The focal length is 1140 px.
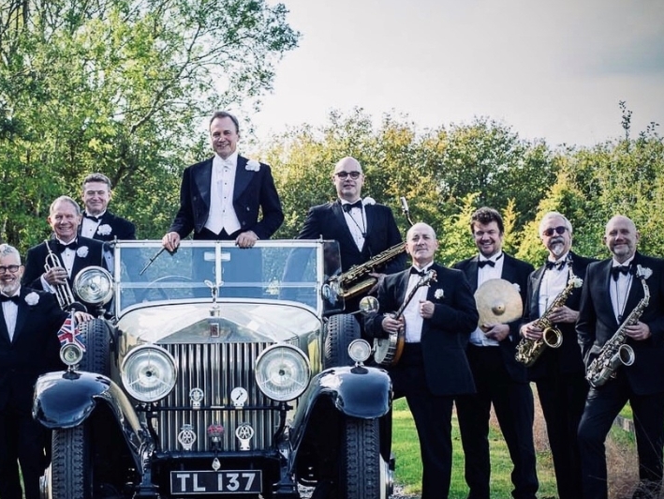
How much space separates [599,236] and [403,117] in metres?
26.8

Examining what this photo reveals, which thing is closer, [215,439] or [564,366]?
[215,439]

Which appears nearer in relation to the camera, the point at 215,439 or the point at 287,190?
the point at 215,439

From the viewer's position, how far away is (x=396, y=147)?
51.0 metres

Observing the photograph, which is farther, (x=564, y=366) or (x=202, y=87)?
(x=202, y=87)

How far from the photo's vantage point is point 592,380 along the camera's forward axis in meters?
8.11

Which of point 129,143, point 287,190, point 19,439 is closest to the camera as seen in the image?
point 19,439

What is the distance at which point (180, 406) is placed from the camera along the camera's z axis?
23.6ft

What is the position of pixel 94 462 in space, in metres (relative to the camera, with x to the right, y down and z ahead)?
(-1.52, 1.37, 7.17)

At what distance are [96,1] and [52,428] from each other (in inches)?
1248

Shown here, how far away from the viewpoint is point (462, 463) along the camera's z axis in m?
11.8

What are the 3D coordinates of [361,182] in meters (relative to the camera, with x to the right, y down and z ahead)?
(0.24, -0.57, 9.74)

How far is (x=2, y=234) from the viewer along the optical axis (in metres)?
30.7

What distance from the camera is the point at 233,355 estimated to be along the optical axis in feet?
23.9

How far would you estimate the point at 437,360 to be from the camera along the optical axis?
8.59m

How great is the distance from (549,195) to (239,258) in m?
41.5

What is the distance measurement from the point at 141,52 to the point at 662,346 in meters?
27.5

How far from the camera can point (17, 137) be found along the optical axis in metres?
28.4

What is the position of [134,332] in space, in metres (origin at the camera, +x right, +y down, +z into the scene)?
(-1.34, 0.56, 7.65)

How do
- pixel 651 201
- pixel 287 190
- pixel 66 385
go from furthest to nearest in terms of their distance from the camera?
pixel 287 190 > pixel 651 201 > pixel 66 385

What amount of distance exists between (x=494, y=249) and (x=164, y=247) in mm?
2770

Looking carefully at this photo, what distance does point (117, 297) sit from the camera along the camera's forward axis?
27.3ft

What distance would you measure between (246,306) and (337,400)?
131 cm
